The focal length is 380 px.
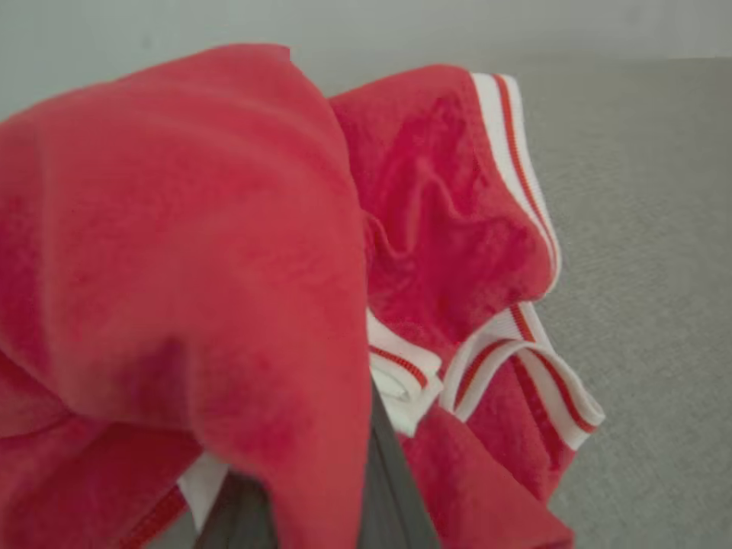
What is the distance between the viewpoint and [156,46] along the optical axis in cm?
34.7

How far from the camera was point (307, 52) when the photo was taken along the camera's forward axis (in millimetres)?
412

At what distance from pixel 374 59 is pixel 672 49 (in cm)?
45.5

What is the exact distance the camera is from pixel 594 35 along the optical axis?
52.9 cm

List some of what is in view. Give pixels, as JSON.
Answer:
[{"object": "seat", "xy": [692, 267]}]

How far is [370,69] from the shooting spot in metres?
0.455

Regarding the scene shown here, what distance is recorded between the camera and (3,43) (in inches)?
11.41

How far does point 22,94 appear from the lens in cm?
32.7

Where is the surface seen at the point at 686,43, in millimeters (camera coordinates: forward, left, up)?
(578, -458, 330)

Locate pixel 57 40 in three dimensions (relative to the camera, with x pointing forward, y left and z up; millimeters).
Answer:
(307, 272, 209)

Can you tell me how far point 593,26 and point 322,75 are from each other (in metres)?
0.361

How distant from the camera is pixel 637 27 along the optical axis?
53.6 cm

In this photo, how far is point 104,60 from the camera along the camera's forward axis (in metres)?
0.338

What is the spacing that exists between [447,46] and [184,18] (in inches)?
11.64
